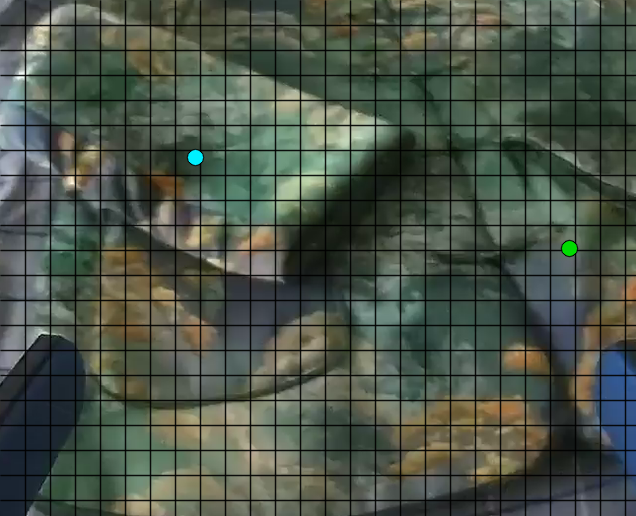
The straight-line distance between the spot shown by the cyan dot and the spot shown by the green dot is 24 cm.
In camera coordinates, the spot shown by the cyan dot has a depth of 39 cm.
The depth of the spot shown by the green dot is 34 cm.
